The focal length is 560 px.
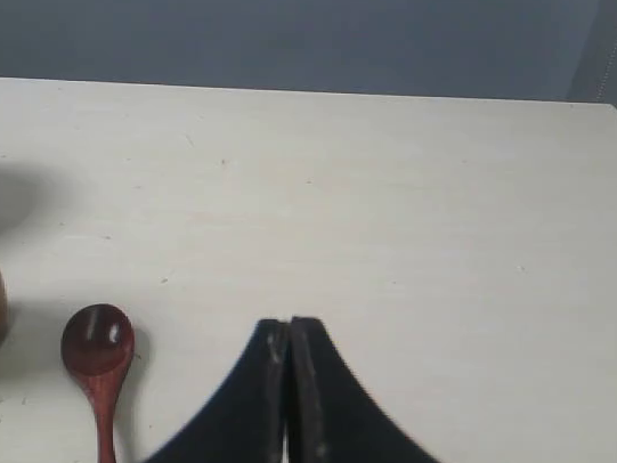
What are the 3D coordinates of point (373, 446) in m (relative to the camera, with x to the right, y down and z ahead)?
(0.008, 0.027, 0.073)

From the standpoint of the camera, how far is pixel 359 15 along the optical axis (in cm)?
85.7

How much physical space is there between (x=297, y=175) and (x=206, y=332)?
0.668 feet

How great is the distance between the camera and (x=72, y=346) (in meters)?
0.33

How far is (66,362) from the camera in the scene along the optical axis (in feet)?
1.05

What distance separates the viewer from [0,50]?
2.801ft

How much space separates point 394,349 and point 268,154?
25.8 centimetres

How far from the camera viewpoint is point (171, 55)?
0.87 m

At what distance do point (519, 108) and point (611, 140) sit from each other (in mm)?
104

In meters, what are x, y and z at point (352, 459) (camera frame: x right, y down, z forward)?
(0.005, 0.027, 0.070)

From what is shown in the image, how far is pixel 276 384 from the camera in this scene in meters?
0.09

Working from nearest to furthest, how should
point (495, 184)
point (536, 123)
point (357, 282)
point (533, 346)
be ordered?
point (533, 346) → point (357, 282) → point (495, 184) → point (536, 123)

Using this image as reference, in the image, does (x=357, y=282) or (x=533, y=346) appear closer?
(x=533, y=346)

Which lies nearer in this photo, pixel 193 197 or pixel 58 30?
pixel 193 197

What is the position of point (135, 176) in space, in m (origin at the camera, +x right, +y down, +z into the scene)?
(-0.156, -0.050, 0.502)

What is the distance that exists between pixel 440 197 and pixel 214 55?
0.53m

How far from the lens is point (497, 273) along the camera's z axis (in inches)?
16.51

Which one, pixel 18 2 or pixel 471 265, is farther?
pixel 18 2

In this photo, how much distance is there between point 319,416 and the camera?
3.16 inches

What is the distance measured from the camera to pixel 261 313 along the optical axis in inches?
14.70

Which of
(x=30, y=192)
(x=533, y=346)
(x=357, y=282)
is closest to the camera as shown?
(x=533, y=346)

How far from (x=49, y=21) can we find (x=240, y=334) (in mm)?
701
